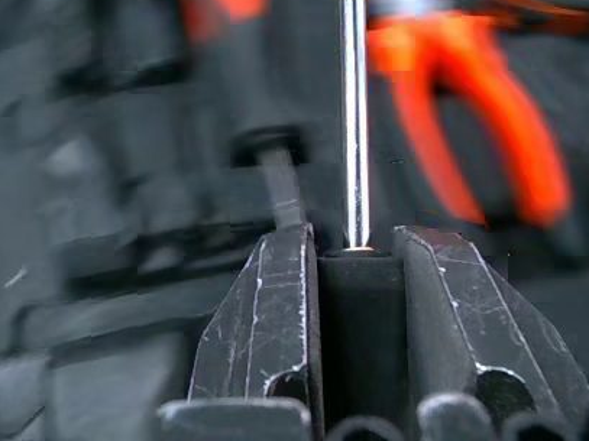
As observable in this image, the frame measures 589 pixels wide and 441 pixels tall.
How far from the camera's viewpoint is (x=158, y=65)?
7.45 inches

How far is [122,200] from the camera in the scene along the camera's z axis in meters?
0.171

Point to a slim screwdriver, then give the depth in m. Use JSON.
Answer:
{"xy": [350, 58], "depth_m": 0.103}

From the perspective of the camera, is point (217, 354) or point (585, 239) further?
point (585, 239)

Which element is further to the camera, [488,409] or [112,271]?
[112,271]

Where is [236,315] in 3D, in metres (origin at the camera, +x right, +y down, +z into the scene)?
(-0.007, 0.011, 0.068)

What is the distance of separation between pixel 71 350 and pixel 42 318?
0.014 meters

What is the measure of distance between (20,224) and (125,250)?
3.5 centimetres

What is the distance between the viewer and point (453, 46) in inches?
7.55

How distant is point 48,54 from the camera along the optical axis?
0.193 meters

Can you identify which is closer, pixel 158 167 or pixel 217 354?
pixel 217 354

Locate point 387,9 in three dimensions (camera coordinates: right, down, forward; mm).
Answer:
(33, -74, 198)

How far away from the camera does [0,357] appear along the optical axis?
0.151 metres

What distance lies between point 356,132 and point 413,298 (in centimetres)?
3.6

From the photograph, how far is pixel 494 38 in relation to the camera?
198 millimetres

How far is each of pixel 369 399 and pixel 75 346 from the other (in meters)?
0.099

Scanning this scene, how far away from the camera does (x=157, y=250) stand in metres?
0.164

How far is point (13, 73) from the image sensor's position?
0.192 metres
